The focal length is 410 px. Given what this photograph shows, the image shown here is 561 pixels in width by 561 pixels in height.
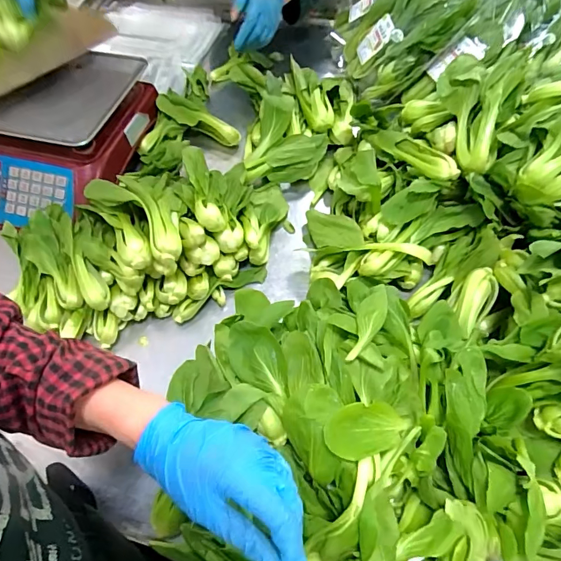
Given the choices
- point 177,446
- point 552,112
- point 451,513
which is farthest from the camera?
point 552,112

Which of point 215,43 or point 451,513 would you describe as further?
point 215,43

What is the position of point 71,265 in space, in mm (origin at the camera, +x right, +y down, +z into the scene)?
(-296, -20, 585)

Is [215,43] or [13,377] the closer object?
[13,377]

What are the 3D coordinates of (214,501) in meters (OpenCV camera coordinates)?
(-0.047, 0.157, 0.284)

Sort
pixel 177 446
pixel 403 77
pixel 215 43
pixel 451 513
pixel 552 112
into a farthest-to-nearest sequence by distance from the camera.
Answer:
1. pixel 215 43
2. pixel 403 77
3. pixel 552 112
4. pixel 451 513
5. pixel 177 446

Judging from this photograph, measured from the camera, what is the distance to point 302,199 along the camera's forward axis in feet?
2.415

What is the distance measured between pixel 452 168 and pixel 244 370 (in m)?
0.407

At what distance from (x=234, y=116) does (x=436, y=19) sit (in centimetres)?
42.4

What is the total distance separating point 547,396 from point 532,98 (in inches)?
16.95

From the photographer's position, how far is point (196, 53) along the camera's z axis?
3.156ft

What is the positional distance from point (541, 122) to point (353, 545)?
1.904 ft

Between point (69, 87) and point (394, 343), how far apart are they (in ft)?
2.343

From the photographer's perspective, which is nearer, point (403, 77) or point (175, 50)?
point (403, 77)

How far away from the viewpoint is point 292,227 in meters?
0.702

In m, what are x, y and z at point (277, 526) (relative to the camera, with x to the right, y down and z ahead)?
(-0.002, 0.167, 0.271)

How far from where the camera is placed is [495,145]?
0.592 m

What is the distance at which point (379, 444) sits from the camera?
0.413 meters

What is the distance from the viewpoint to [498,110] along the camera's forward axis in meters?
0.575

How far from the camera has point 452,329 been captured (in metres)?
0.481

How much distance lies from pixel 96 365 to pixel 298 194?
0.507 meters

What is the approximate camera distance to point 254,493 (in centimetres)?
27.6

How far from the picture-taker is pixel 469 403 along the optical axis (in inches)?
16.70
